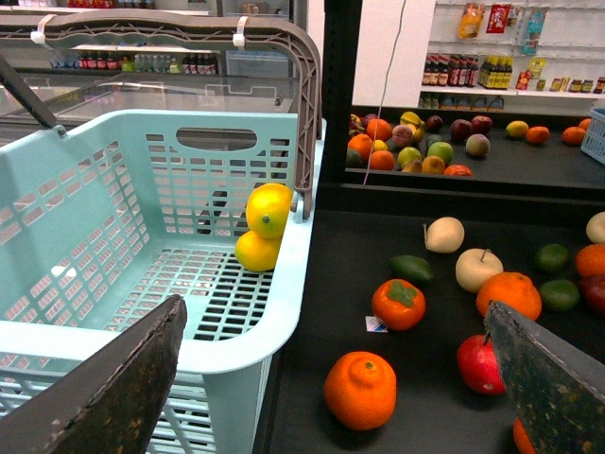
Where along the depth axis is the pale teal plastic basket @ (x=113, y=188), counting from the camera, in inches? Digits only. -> 18.0
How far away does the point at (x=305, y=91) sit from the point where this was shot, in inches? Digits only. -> 9.9
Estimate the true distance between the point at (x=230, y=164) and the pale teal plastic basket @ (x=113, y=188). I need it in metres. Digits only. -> 0.144
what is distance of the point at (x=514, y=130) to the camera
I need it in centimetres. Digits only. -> 150.7
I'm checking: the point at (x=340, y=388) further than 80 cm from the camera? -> No.
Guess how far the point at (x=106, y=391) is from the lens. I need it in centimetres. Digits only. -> 6.7
